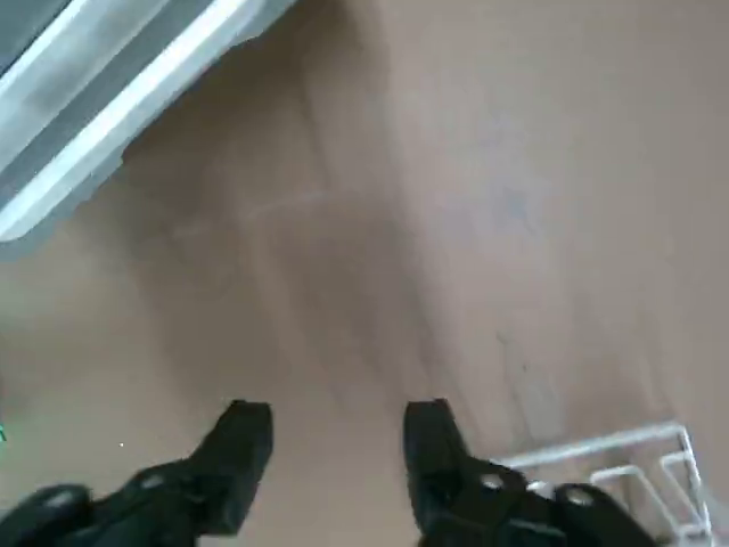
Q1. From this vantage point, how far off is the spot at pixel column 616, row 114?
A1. 374 mm.

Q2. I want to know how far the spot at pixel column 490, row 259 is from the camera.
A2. 411 mm.

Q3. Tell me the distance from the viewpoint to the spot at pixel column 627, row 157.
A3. 379 mm.

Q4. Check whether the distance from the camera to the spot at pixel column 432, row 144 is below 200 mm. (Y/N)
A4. N.

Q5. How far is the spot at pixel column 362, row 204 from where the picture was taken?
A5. 418 mm.

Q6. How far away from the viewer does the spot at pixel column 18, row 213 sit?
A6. 174 mm.

